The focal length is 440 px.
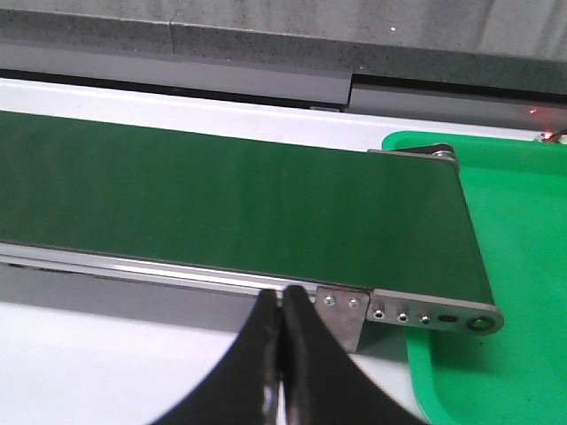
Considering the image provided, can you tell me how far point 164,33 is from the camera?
1.697 feet

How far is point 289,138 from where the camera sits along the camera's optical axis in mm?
513

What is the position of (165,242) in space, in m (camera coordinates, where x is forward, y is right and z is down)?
(0.292, -0.077, 0.027)

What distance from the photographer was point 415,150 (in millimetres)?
398

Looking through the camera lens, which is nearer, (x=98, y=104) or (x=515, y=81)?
(x=515, y=81)

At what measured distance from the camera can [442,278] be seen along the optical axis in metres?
0.279

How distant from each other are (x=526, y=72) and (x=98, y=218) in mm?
469

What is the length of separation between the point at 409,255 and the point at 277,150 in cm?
14.6

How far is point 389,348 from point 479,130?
0.338m

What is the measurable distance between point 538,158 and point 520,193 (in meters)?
0.048

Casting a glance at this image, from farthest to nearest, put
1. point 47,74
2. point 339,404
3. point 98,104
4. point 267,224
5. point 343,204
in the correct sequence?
point 47,74 → point 98,104 → point 343,204 → point 267,224 → point 339,404

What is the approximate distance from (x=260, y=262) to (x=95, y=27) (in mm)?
403

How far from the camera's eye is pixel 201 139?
0.384 metres

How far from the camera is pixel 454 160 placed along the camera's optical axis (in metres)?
0.379

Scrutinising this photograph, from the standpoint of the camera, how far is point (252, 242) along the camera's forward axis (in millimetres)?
296

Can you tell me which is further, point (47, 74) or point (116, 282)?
point (47, 74)

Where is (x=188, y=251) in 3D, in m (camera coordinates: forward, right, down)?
(0.287, -0.061, 0.033)

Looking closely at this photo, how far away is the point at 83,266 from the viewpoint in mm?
288

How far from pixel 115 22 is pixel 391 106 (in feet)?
1.141

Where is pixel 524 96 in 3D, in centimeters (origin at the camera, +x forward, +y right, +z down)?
(52.7, 29.2, -12.7)

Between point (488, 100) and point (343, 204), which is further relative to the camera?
point (488, 100)

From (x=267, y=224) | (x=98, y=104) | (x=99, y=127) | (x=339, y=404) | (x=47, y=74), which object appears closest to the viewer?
(x=339, y=404)

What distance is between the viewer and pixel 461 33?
528 millimetres
